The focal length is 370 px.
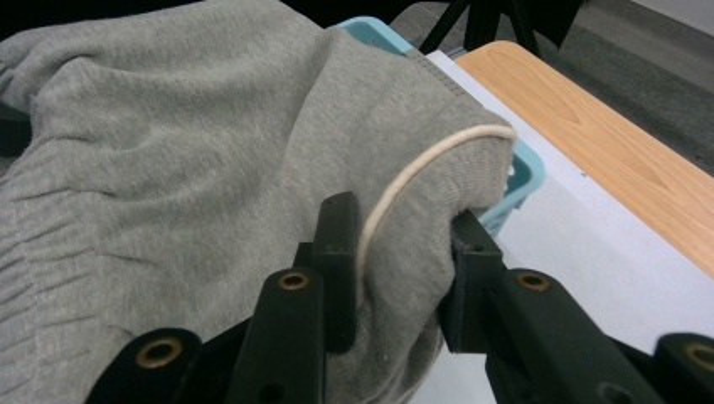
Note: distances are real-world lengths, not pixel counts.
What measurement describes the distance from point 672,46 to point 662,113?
361 mm

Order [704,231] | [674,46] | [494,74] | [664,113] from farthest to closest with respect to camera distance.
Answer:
[674,46] → [664,113] → [494,74] → [704,231]

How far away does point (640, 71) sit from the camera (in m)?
1.27

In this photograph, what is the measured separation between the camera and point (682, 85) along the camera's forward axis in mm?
1222

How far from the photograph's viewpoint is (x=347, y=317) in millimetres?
80

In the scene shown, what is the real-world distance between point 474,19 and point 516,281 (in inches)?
55.35

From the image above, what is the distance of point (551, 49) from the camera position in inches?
54.02

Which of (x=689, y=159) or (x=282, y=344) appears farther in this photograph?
(x=689, y=159)

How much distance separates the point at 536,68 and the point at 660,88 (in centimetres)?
119.0

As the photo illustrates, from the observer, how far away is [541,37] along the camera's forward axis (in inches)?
55.44

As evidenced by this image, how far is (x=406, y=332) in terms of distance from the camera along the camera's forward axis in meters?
0.08

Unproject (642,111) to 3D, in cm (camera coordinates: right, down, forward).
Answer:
(92.8, -29.1, 117.8)

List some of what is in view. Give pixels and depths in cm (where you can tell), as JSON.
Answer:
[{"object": "garment", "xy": [413, 219], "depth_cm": 8.8}, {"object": "drawstring", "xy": [415, 167]}]

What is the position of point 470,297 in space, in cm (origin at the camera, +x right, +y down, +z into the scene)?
(2.4, 2.0, 7.8)

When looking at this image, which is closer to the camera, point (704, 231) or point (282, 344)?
point (282, 344)

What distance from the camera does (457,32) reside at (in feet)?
4.89

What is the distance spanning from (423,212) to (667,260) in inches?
10.42

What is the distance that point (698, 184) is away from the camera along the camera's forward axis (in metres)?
0.31
